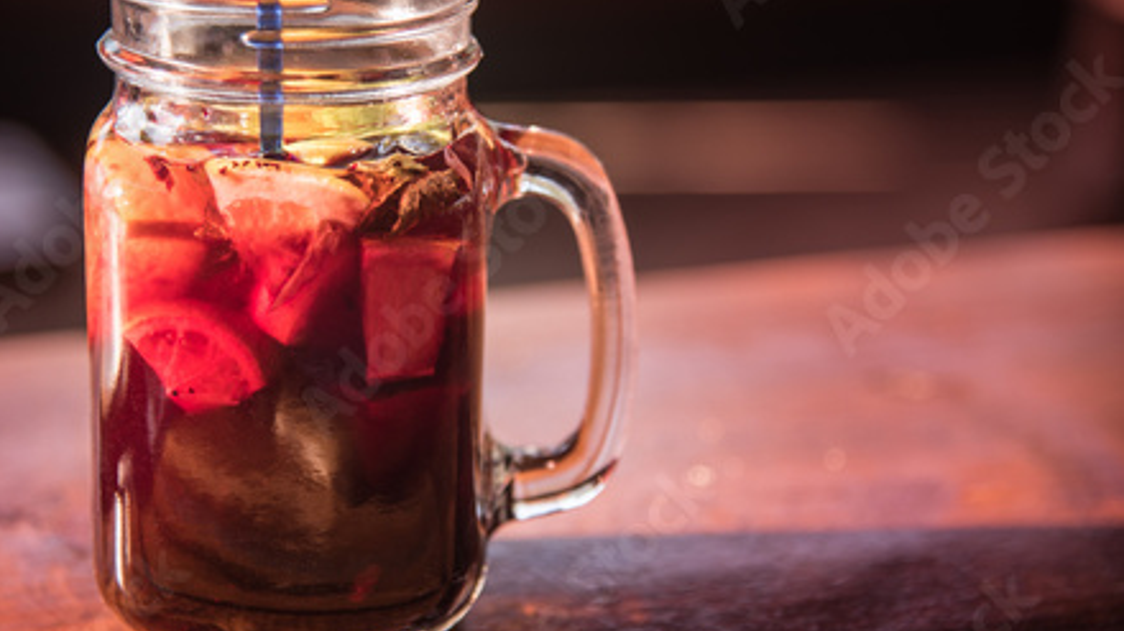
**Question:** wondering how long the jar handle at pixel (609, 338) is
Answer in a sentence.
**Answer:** At full length, the jar handle at pixel (609, 338) measures close to 7.4 cm.

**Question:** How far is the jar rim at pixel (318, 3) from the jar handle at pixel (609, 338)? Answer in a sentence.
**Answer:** Between the jar rim at pixel (318, 3) and the jar handle at pixel (609, 338), the distance is 9.9 cm.

